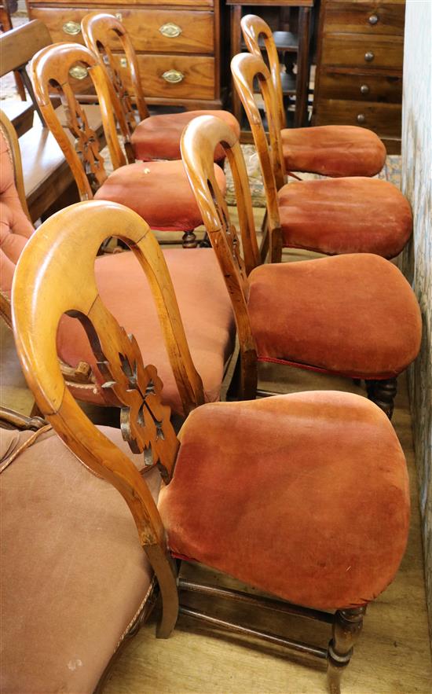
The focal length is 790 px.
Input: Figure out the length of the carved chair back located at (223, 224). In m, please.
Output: 0.54 m
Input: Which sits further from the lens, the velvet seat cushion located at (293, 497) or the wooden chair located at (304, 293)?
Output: the wooden chair
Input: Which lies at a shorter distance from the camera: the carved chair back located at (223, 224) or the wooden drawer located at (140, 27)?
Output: the carved chair back
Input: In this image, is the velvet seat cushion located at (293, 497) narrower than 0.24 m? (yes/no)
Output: no
